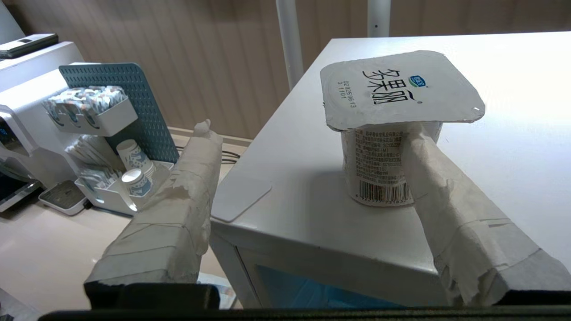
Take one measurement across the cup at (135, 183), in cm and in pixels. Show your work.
Actual span ≈ 5.5 cm
Edge pixels: (128, 189), (145, 176)
Apparent span = √((145 - 128)² + (189 - 176)²) = 21 px
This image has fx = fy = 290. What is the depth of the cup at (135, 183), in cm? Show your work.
Distance = focal length × actual span / apparent span = 290 × 5.5 / 21 = 76.0 cm
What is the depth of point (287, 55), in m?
0.53
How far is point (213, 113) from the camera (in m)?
1.03
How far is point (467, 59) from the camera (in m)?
0.28
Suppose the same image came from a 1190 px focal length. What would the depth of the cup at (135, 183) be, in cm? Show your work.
Distance = focal length × actual span / apparent span = 1190 × 5.5 / 21 = 311.7 cm
